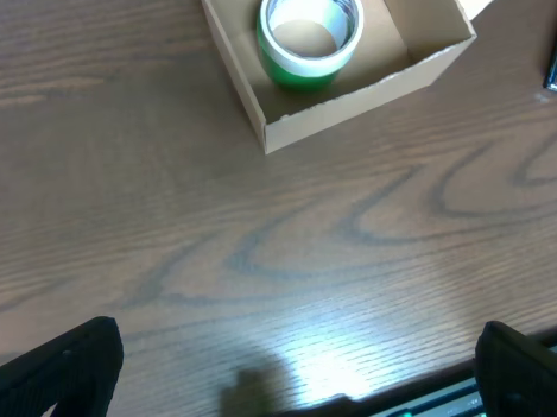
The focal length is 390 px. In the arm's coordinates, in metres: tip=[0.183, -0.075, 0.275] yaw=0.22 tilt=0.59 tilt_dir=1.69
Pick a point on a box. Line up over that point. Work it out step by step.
Box: at (418, 35)
Spot straight below the gripper: (274, 276)
Offset right in the image ≈ 0.139 m
Offset up in the image ≈ 0.240 m
Image right, in the arm's axes = (cos(yaw), sin(yaw)) = (cos(0.22), sin(0.22)) = (0.976, 0.218)
Image up, in the arm's axes = (-sin(yaw), cos(yaw)) = (-0.218, 0.976)
Move = offset right * image right + offset up * image up = 0.139 * (0.976, 0.218) + 0.240 * (-0.218, 0.976) = (0.083, 0.265) m
New position = tip + move = (0.183, -0.075) + (0.083, 0.265) = (0.266, 0.190) m
Length of the move = sqrt(0.083^2 + 0.265^2) = 0.278 m
Lined up before the move (within 0.02 m)? 0.278 >= 0.02, so no
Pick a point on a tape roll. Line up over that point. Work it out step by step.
Tape roll: at (329, 7)
Spot straight below the gripper: (274, 276)
Offset right in the image ≈ 0.047 m
Offset up in the image ≈ 0.254 m
Image right, in the arm's axes = (cos(yaw), sin(yaw)) = (cos(0.22), sin(0.22)) = (0.976, 0.218)
Image up, in the arm's axes = (-sin(yaw), cos(yaw)) = (-0.218, 0.976)
Move = offset right * image right + offset up * image up = 0.047 * (0.976, 0.218) + 0.254 * (-0.218, 0.976) = (-0.010, 0.258) m
New position = tip + move = (0.183, -0.075) + (-0.010, 0.258) = (0.173, 0.183) m
Length of the move = sqrt((-0.010)^2 + 0.258^2) = 0.258 m
Lined up before the move (within 0.02 m)? 0.258 >= 0.02, so no
